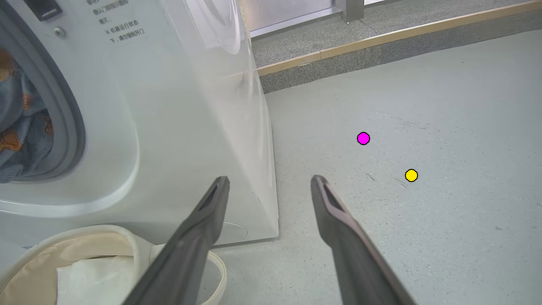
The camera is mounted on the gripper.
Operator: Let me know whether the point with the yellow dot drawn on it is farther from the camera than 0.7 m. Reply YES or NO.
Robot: NO.
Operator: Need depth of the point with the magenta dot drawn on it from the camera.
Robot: 0.618 m.
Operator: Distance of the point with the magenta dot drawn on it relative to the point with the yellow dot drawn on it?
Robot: 0.168 m.
